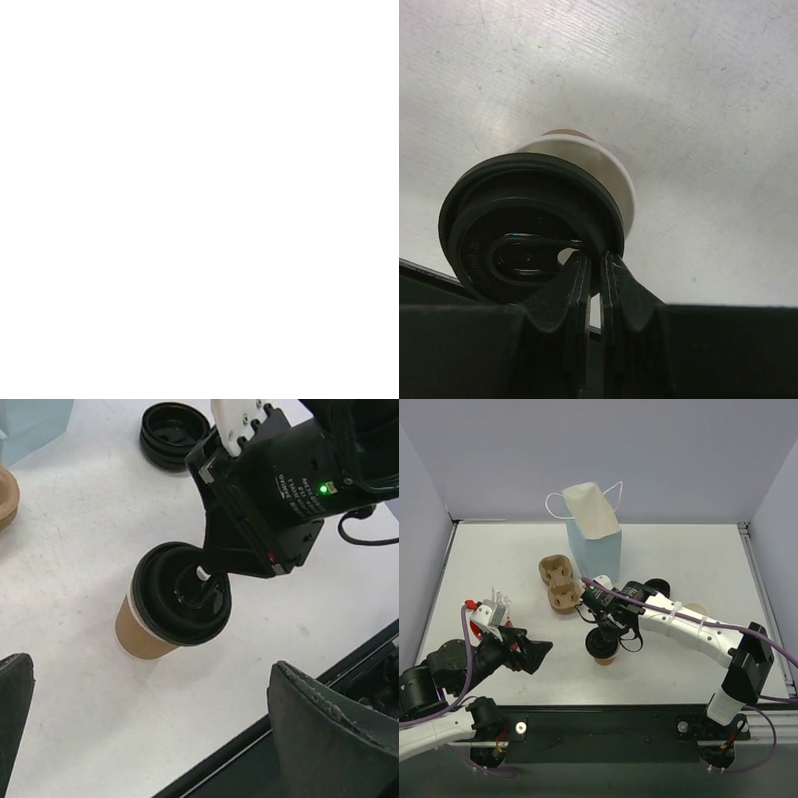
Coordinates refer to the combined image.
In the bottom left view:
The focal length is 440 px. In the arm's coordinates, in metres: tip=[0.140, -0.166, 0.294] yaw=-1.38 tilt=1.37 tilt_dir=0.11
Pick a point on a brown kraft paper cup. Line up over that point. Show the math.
Brown kraft paper cup: pixel (134, 636)
Going straight down, the gripper lands at: (38, 770)
Error right in the picture ≈ 0.065 m
Error up in the picture ≈ 0.119 m
Picture right, in the arm's axes = (cos(yaw), sin(yaw)) = (cos(-1.38), sin(-1.38)) = (0.190, -0.982)
Picture up, in the arm's axes = (-sin(yaw), cos(yaw)) = (0.982, 0.190)
Move = error right × picture right + error up × picture up = 0.065 × (0.190, -0.982) + 0.119 × (0.982, 0.190) = (0.129, -0.041) m
New position = tip + move = (0.140, -0.166) + (0.129, -0.041) = (0.269, -0.207) m
Length of the move = √(0.129² + (-0.041)²) = 0.135 m
Lined up to begin with (within 0.02 m)? 0.135 ≥ 0.02, so no
